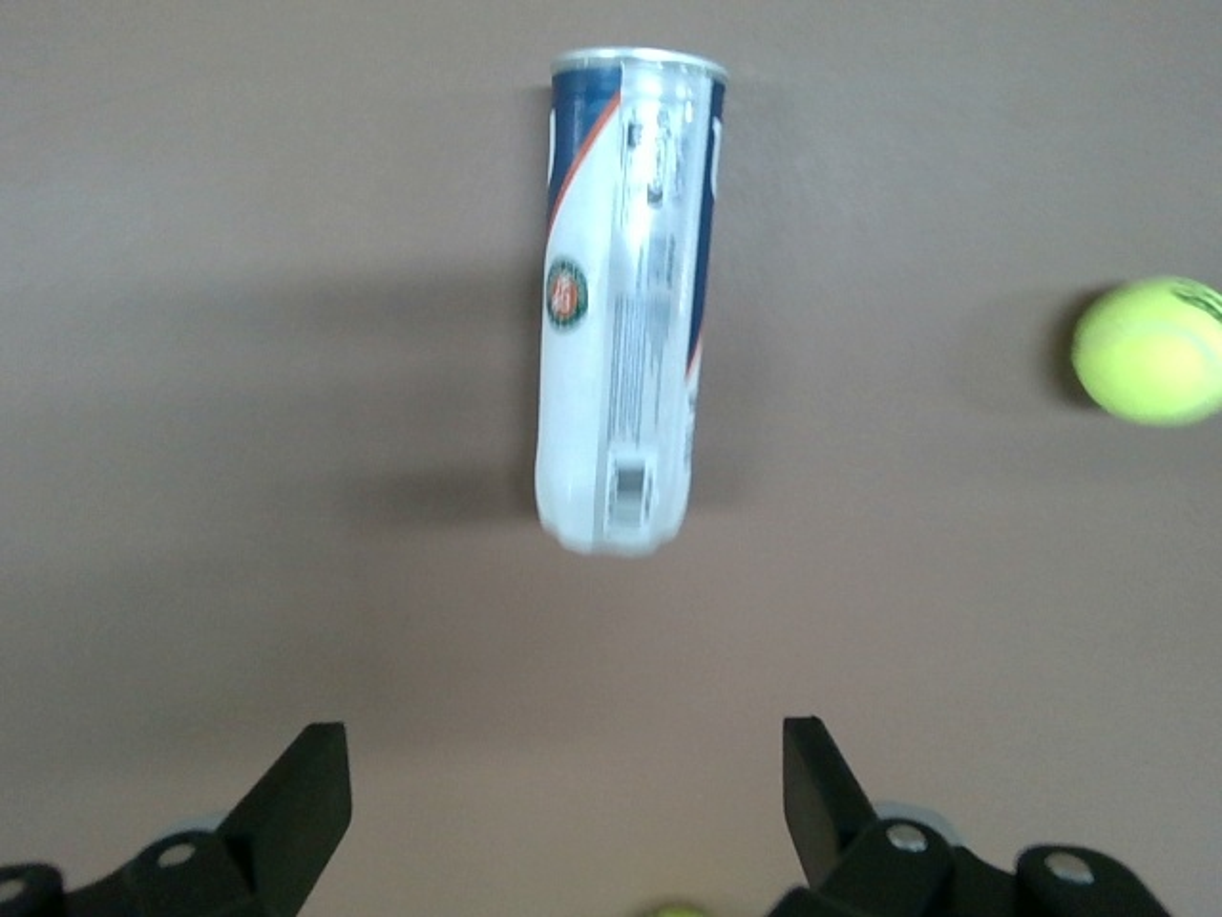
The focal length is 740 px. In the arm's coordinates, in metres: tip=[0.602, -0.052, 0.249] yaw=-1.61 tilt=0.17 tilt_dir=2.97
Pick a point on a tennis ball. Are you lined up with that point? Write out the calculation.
Tennis ball: at (1148, 342)
Going straight down, the gripper lands at: (594, 495)
Offset right in the picture: about 0.243 m
Offset up in the picture: about 0.061 m
Picture right, in the arm's axes = (cos(yaw), sin(yaw)) = (cos(-1.61), sin(-1.61)) = (-0.039, -0.999)
Picture up, in the arm's axes = (-sin(yaw), cos(yaw)) = (0.999, -0.039)
Move = offset right * picture right + offset up * picture up = 0.243 * (-0.039, -0.999) + 0.061 * (0.999, -0.039) = (0.051, -0.245) m
Goal = tip + move = (0.602, -0.052) + (0.051, -0.245) = (0.653, -0.297) m
Length of the move = sqrt(0.051^2 + (-0.245)^2) = 0.250 m
Lined up (within 0.02 m)? 0.250 >= 0.02, so no
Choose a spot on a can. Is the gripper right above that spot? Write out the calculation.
Can: at (634, 157)
Going straight down, the gripper lands at: (594, 495)
Offset right in the picture: about 0.018 m
Offset up in the picture: about 0.136 m
Picture right, in the arm's axes = (cos(yaw), sin(yaw)) = (cos(-1.61), sin(-1.61)) = (-0.039, -0.999)
Picture up, in the arm's axes = (-sin(yaw), cos(yaw)) = (0.999, -0.039)
Move = offset right * picture right + offset up * picture up = 0.018 * (-0.039, -0.999) + 0.136 * (0.999, -0.039) = (0.135, -0.023) m
Goal = tip + move = (0.602, -0.052) + (0.135, -0.023) = (0.737, -0.075) m
Length of the move = sqrt(0.135^2 + (-0.023)^2) = 0.137 m
Lined up (within 0.02 m)? 0.137 >= 0.02, so no
